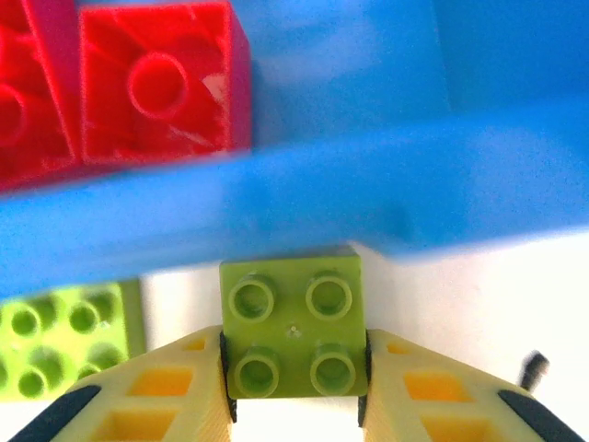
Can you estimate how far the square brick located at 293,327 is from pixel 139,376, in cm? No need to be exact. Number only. 3
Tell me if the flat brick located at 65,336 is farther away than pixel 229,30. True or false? true
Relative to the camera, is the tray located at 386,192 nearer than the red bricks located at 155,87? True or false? true
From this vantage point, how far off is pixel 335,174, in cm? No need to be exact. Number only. 4
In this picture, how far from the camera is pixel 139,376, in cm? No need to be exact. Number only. 7
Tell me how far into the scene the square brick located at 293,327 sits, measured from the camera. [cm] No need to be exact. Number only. 8
